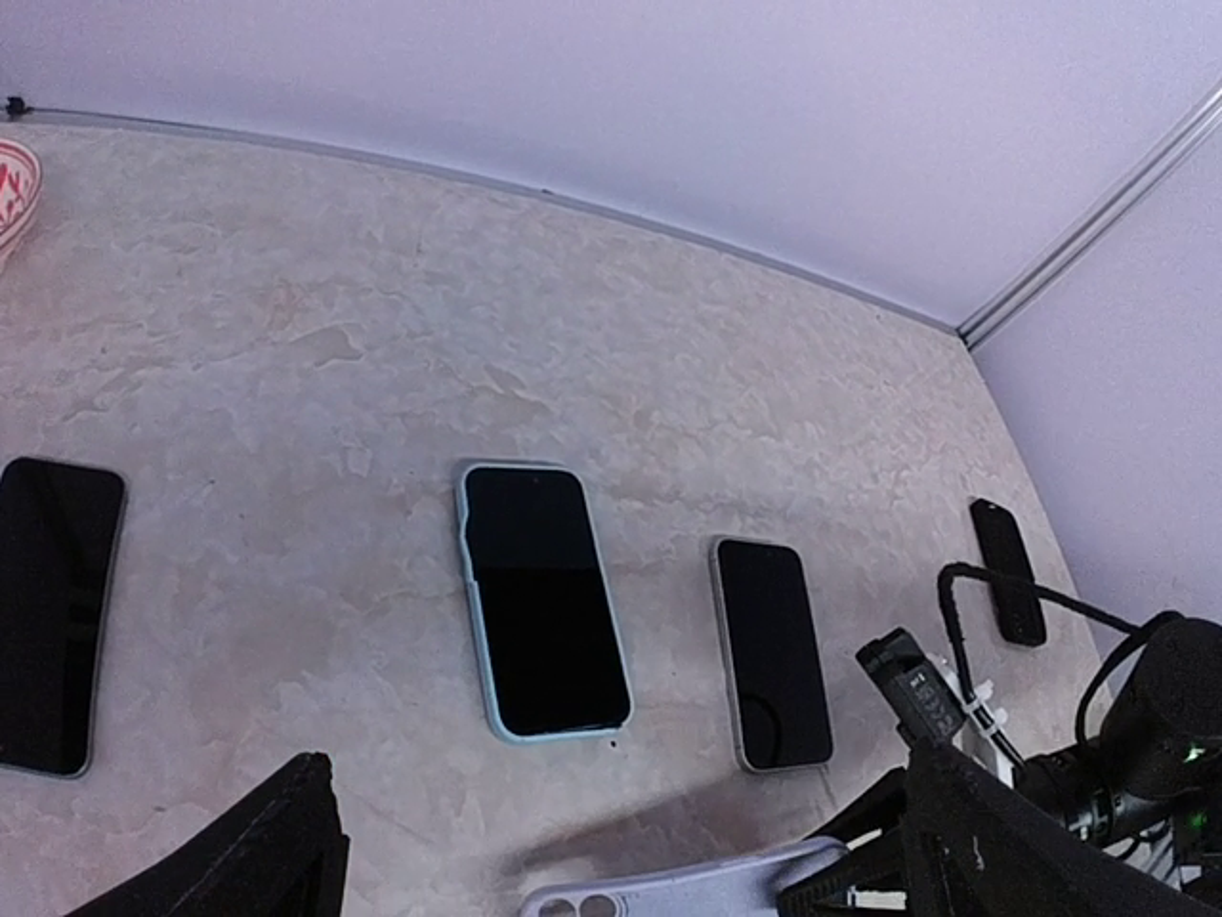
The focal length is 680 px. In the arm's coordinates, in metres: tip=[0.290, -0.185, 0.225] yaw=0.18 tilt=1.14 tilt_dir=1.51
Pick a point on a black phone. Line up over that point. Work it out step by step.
Black phone: at (778, 698)
Going straight down, the gripper lands at: (389, 840)
Gap right in the image ≈ 0.216 m
Gap up in the image ≈ 0.090 m
Image right, in the arm's axes = (cos(yaw), sin(yaw)) = (cos(0.18), sin(0.18)) = (0.984, 0.179)
Image up, in the arm's axes = (-sin(yaw), cos(yaw)) = (-0.179, 0.984)
Move = gap right × image right + gap up × image up = 0.216 × (0.984, 0.179) + 0.090 × (-0.179, 0.984) = (0.196, 0.127) m
Target = tip + move = (0.290, -0.185) + (0.196, 0.127) = (0.486, -0.058) m
Distance to move = √(0.196² + 0.127²) = 0.234 m
Already lined up (within 0.02 m)? 0.234 ≥ 0.02, so no
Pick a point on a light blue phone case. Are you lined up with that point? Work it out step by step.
Light blue phone case: at (478, 463)
Going straight down, the gripper lands at: (389, 840)
Gap right in the image ≈ 0.024 m
Gap up in the image ≈ 0.205 m
Image right, in the arm's axes = (cos(yaw), sin(yaw)) = (cos(0.18), sin(0.18)) = (0.984, 0.179)
Image up, in the arm's axes = (-sin(yaw), cos(yaw)) = (-0.179, 0.984)
Move = gap right × image right + gap up × image up = 0.024 × (0.984, 0.179) + 0.205 × (-0.179, 0.984) = (-0.013, 0.206) m
Target = tip + move = (0.290, -0.185) + (-0.013, 0.206) = (0.277, 0.021) m
Distance to move = √((-0.013)² + 0.206²) = 0.206 m
Lined up (within 0.02 m)? 0.206 ≥ 0.02, so no
